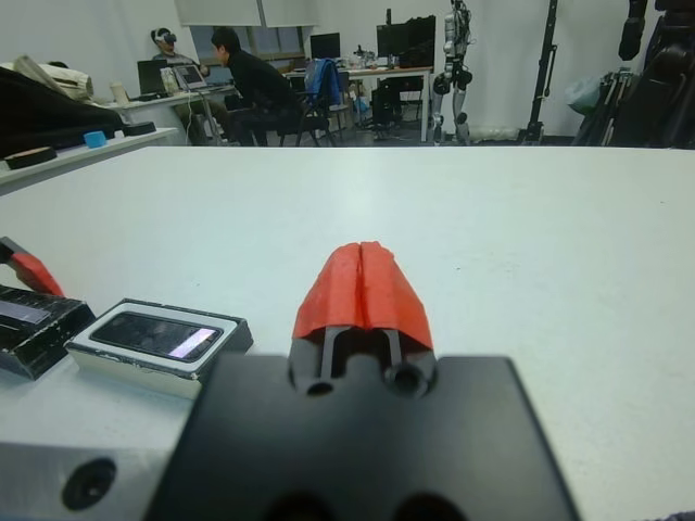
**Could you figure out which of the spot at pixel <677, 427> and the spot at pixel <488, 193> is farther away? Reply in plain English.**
The spot at pixel <488, 193>, by depth.

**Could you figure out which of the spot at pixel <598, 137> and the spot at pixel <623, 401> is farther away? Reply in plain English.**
The spot at pixel <598, 137>, by depth.

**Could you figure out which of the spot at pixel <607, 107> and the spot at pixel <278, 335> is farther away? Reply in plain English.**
The spot at pixel <607, 107>, by depth.

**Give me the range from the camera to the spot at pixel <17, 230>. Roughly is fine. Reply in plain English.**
The spot at pixel <17, 230> sits about 418 mm away.

